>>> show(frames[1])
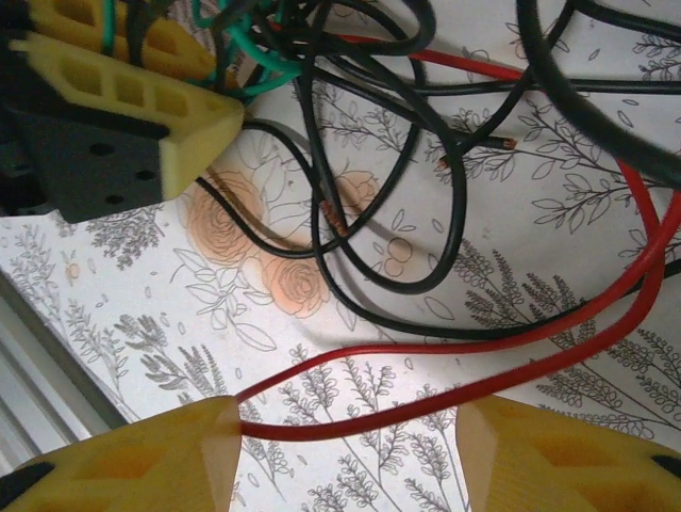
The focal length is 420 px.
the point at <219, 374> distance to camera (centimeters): 17.5
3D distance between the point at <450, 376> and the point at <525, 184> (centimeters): 6.4
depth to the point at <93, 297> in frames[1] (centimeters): 20.5
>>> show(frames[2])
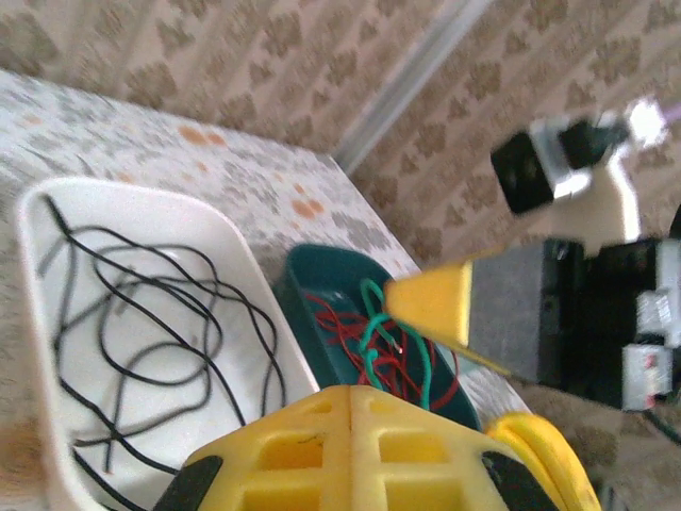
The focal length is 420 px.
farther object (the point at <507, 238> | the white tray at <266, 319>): point at <507, 238>
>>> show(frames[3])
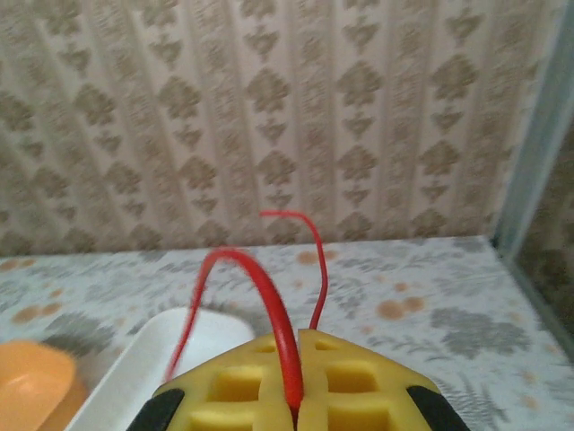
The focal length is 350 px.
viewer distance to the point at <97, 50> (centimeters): 51.3
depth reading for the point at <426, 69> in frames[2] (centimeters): 76.9
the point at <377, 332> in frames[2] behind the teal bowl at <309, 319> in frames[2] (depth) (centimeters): 14.1
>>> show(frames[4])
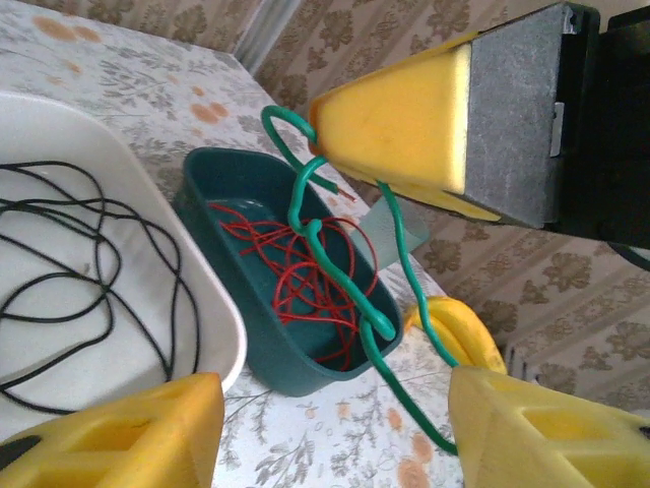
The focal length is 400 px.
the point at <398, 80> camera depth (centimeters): 9.5
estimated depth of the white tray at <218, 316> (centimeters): 26.5
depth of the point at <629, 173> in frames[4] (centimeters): 10.8
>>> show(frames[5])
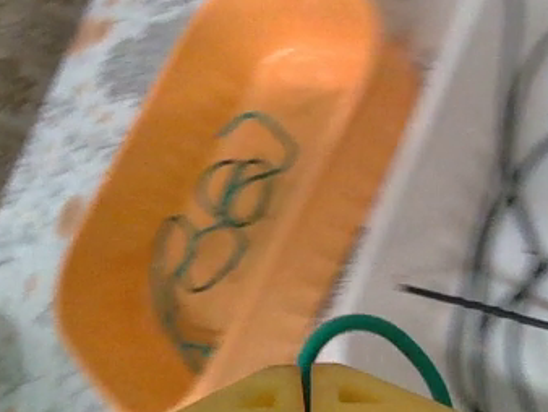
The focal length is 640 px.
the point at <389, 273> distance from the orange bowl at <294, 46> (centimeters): 20.3
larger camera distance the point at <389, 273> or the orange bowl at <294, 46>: orange bowl at <294, 46>
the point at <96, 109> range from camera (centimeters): 57.6
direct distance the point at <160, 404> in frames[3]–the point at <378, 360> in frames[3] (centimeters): 4.3
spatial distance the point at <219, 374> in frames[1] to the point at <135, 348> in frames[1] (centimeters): 5.0
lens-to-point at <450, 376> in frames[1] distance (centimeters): 13.5
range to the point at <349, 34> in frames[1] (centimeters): 14.3
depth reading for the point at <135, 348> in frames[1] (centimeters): 19.4
